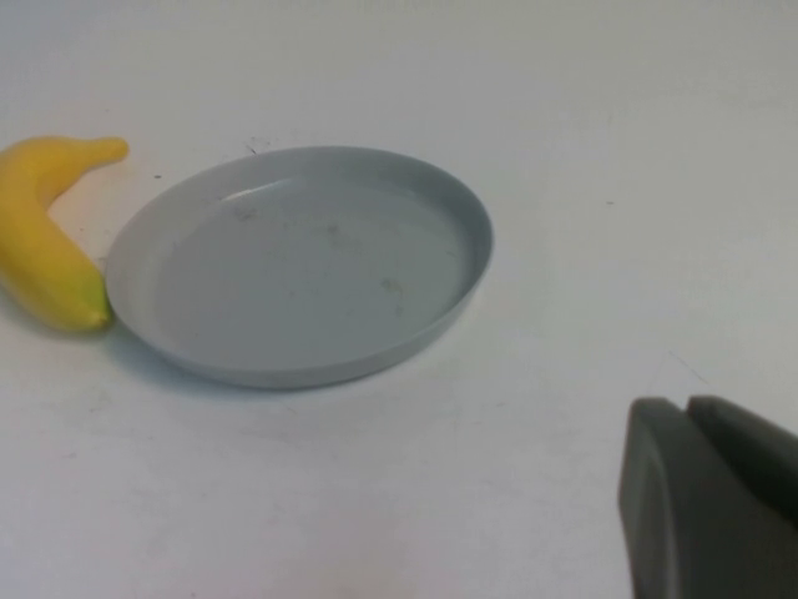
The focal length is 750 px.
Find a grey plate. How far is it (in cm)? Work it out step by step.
Position in the image: (299, 268)
Endpoints: (110, 300), (492, 236)
Span in pixels = √((492 − 110)² + (300 − 236)²) = 387 px
Physical span ≈ 19.3 cm
Depth = focal length × physical span / span in pixels = 750 × 19.3 / 387 = 37.4 cm
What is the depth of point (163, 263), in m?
0.401
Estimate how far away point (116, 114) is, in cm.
54.9
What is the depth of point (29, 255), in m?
0.355
